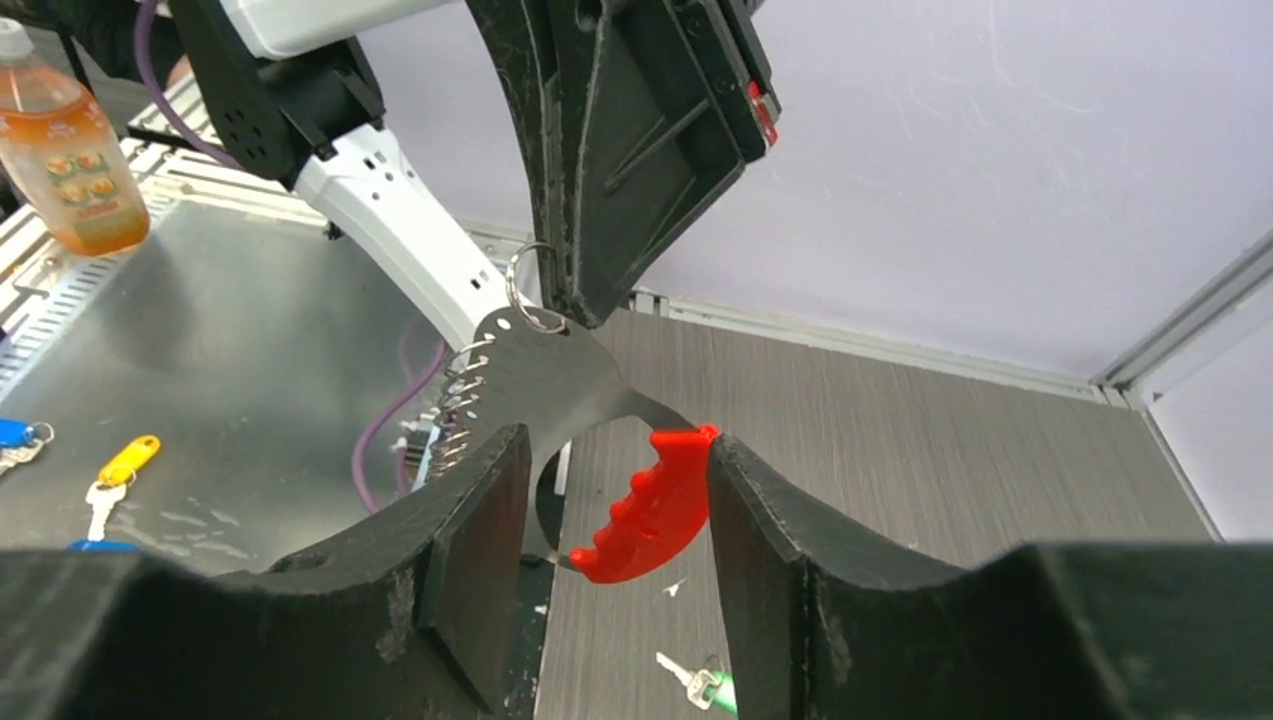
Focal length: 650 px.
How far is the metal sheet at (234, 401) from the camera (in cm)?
54.4
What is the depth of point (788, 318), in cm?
83.4
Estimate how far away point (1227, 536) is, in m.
0.720
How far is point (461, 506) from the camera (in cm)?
9.7
